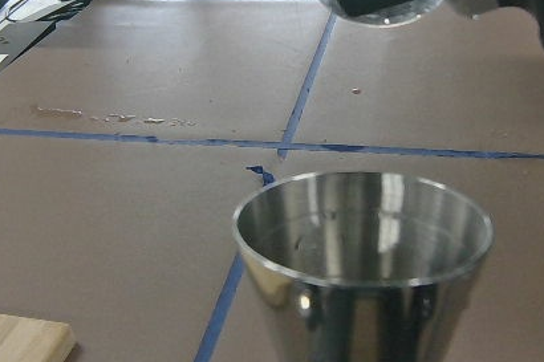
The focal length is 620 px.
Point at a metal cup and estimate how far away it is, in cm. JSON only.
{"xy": [392, 305], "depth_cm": 17.0}
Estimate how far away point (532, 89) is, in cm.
64.9
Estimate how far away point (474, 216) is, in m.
0.215
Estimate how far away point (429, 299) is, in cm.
17.3
